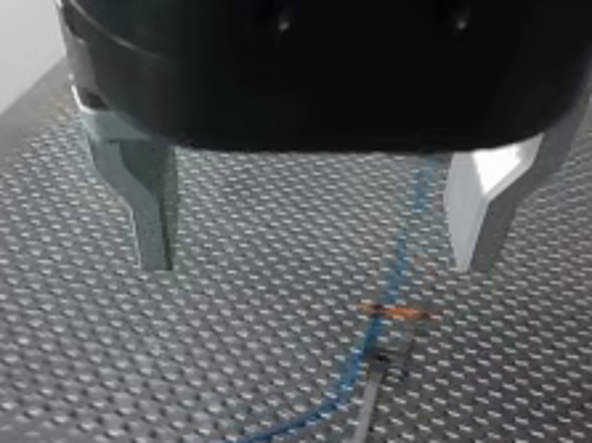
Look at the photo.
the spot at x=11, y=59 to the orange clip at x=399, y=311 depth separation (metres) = 1.065
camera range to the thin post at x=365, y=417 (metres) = 0.510
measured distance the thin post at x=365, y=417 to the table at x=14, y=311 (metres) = 0.304
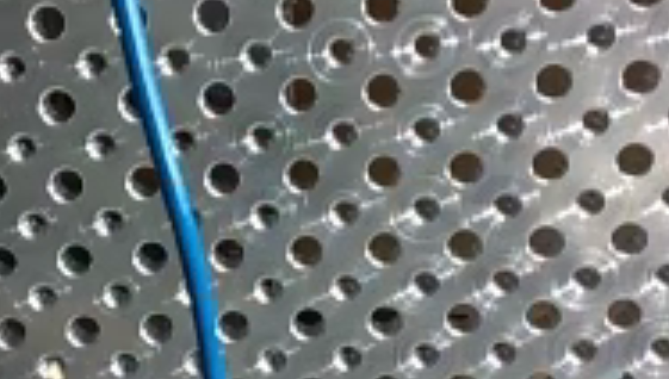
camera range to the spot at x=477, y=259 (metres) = 0.278
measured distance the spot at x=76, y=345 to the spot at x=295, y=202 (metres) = 0.071
